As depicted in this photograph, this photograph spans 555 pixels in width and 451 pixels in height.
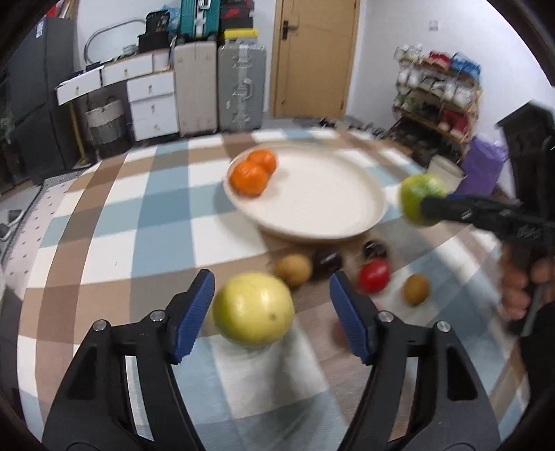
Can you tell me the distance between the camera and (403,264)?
21.2 centimetres

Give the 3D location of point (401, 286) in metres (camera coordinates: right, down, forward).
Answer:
(0.138, 0.072, 0.189)

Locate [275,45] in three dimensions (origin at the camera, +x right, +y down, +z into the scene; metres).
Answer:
(0.032, -1.746, 1.641)

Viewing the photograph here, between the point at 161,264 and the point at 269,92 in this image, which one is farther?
the point at 269,92

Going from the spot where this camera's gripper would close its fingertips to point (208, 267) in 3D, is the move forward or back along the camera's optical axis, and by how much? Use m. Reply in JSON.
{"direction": "forward", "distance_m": 0.067}

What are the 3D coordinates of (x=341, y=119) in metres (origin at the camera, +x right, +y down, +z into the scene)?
(0.877, -1.254, 2.412)

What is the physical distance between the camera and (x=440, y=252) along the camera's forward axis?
0.740ft

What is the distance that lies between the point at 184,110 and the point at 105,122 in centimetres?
70.2

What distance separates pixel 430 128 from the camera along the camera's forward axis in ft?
4.29

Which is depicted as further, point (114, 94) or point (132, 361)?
point (114, 94)

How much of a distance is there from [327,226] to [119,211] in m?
0.28

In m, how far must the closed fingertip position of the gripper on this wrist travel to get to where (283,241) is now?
0.10

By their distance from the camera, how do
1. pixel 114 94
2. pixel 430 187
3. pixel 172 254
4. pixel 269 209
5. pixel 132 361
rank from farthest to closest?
pixel 114 94 > pixel 269 209 > pixel 172 254 > pixel 430 187 > pixel 132 361

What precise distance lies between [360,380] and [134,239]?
0.881ft

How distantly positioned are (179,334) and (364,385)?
0.15 meters

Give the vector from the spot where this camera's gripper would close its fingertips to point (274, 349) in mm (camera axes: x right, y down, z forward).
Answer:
(2, 67, 14)

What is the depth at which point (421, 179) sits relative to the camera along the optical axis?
16.2cm

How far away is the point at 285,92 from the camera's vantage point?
80.04 inches

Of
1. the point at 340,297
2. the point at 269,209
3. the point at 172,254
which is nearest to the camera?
the point at 340,297

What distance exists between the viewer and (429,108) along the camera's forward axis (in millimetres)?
1197

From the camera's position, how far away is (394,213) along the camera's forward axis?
0.28 metres

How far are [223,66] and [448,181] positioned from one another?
1.75 meters

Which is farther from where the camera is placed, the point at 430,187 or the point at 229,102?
the point at 229,102

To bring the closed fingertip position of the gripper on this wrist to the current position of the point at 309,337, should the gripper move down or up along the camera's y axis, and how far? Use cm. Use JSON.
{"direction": "down", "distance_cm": 6.2}

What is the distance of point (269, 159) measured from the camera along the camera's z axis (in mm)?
286

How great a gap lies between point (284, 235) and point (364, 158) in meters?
0.32

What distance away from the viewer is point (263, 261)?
0.687 feet
